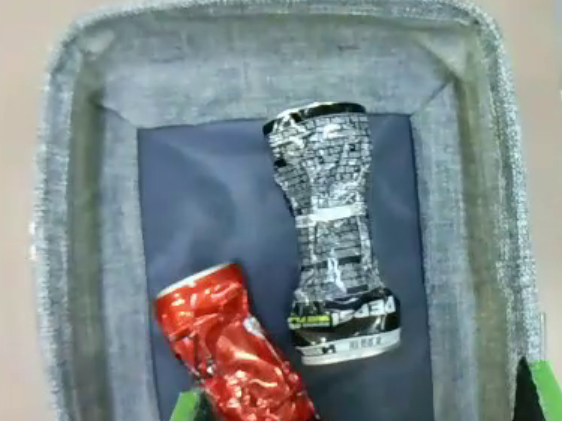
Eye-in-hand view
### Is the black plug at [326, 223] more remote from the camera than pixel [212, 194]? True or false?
No black plug visible

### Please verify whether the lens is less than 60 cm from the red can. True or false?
True

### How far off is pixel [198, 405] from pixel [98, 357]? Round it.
17 cm

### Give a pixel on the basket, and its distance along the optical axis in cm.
[77, 255], 26 cm

